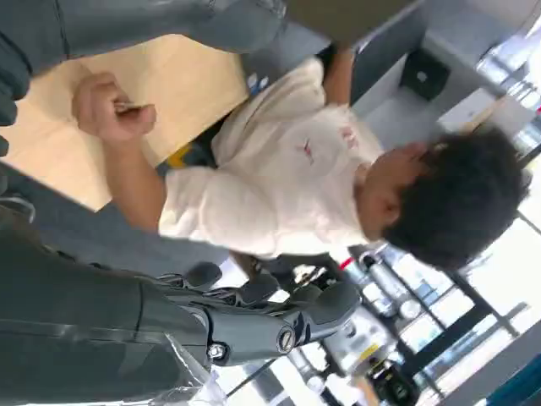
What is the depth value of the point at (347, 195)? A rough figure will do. roughly 782 millimeters
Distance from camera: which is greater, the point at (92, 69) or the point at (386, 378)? the point at (386, 378)
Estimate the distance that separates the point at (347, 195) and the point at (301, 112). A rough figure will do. roughly 220 millimeters
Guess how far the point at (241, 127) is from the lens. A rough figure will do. roughly 816 millimeters
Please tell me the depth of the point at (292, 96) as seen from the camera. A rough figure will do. roughly 823 millimeters
